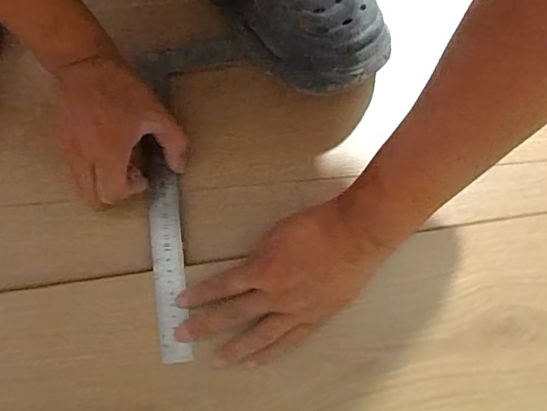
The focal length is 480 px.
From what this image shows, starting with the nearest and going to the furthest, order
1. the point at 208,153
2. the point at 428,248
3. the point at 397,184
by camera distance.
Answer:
the point at 397,184 → the point at 428,248 → the point at 208,153

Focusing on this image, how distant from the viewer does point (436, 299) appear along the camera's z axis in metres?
0.415

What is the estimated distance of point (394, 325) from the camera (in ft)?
1.357

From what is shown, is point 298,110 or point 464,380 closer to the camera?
point 464,380

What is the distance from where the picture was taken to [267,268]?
0.382 meters

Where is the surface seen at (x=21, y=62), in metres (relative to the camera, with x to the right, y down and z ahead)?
(-0.256, -0.145, 0.485)

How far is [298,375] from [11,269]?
10.96 inches

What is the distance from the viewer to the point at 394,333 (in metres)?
0.412

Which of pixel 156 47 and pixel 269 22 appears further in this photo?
pixel 156 47

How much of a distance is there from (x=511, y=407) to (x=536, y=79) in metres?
0.272

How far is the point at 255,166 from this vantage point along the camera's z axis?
0.467 m

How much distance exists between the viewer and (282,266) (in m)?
0.378

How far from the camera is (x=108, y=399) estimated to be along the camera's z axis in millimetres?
405

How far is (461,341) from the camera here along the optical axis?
40.6 cm

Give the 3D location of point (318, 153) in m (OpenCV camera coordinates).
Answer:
(0.044, -0.050, 0.461)

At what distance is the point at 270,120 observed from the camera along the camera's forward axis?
0.474m

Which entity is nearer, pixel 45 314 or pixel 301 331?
pixel 301 331

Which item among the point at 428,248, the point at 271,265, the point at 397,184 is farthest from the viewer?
the point at 428,248

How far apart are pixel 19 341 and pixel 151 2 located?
36.2 centimetres

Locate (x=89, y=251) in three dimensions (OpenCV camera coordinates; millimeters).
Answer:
(-169, 42, 440)

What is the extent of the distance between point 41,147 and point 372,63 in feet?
1.062

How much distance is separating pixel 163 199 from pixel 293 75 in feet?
0.535

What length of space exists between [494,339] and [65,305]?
1.237ft
